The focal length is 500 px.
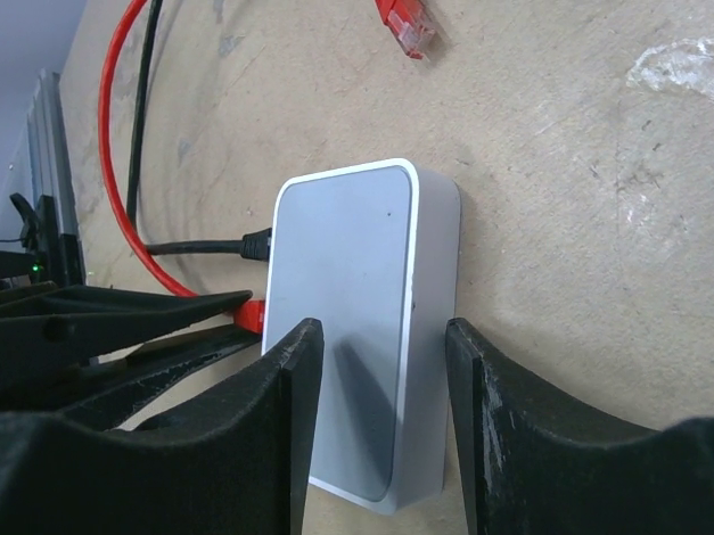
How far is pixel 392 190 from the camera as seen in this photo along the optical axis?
14.7 centimetres

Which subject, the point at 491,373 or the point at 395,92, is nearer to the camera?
the point at 491,373

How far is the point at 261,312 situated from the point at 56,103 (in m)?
0.549

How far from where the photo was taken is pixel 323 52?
22.0cm

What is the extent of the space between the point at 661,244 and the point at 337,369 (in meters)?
0.095

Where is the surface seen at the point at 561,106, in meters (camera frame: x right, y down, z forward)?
(0.057, -0.045, 0.135)

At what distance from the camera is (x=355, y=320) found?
0.491ft

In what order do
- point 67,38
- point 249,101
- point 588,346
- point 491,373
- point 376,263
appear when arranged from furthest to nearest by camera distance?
point 67,38 → point 249,101 → point 376,263 → point 588,346 → point 491,373

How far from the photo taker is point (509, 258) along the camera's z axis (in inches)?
5.57

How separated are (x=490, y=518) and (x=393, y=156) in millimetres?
129

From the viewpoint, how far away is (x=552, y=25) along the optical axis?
140 millimetres

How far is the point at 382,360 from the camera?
141mm

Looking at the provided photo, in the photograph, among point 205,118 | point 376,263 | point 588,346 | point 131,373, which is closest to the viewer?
point 588,346

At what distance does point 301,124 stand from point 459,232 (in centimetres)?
10.5

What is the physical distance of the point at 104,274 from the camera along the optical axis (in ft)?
1.310

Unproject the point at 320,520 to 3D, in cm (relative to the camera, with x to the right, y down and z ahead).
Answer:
(-1.4, 9.7, 18.7)

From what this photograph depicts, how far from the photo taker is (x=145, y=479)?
0.157 feet

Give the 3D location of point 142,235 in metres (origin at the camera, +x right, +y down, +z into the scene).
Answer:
(-0.146, -0.022, 0.349)

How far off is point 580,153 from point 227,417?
0.109 metres

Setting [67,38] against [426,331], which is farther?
[67,38]

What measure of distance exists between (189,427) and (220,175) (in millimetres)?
217

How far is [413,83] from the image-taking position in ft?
0.583

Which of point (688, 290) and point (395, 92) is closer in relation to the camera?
point (688, 290)
